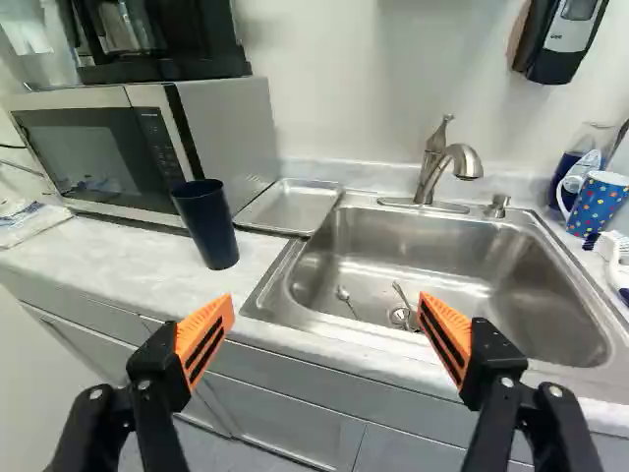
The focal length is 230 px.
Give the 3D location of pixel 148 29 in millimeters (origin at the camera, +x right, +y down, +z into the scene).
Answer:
(-372, -462, 478)

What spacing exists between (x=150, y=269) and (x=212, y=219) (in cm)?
20.5

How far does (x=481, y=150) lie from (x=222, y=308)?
80.3 cm

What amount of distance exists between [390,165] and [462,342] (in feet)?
2.324

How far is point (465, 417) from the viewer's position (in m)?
0.339

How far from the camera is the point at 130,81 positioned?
0.436 m

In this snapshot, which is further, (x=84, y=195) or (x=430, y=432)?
(x=84, y=195)

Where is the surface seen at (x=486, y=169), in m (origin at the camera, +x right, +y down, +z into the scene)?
(0.484, -0.227, 0.692)

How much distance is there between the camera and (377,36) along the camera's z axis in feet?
1.956

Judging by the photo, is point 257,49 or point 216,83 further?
point 257,49

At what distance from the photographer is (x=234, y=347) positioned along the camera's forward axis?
0.408 metres

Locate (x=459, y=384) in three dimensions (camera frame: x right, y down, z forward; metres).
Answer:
(0.073, 0.075, 0.125)

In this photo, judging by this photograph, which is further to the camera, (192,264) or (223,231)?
(192,264)

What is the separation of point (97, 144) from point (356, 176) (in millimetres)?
666

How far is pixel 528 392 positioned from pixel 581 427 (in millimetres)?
21

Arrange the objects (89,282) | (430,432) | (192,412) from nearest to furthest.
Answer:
1. (430,432)
2. (89,282)
3. (192,412)

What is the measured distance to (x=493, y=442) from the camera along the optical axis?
8.2cm

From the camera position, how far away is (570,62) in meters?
0.455

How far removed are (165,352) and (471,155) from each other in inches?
20.78

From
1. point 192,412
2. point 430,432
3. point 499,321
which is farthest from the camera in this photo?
point 192,412

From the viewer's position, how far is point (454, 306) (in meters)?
0.666

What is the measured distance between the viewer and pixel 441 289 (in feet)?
2.322

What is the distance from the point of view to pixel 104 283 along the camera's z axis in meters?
0.464
